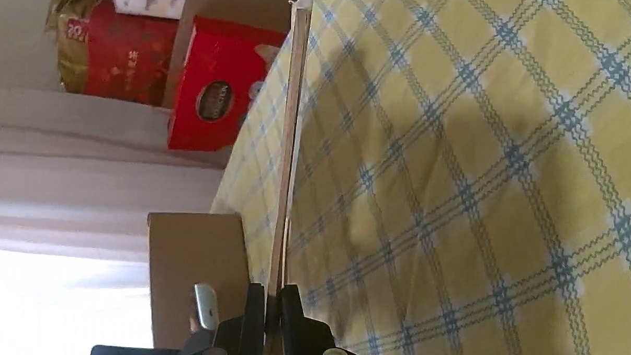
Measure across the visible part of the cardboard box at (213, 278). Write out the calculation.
Physical size ≈ 11.2 cm
Edges: (149, 281), (249, 277)
Apparent size = √((249 - 149)² + (281 - 277)²) = 100 px
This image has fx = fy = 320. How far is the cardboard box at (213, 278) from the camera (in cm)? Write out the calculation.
Depth = focal length · physical size / apparent size = 320 · 11.2 / 100 = 35.8 cm
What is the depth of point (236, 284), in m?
0.354
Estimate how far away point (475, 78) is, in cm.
11.6
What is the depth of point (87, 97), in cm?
68.7
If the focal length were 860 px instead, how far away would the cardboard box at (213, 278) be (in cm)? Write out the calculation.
Depth = focal length · physical size / apparent size = 860 · 11.2 / 100 = 96.3 cm
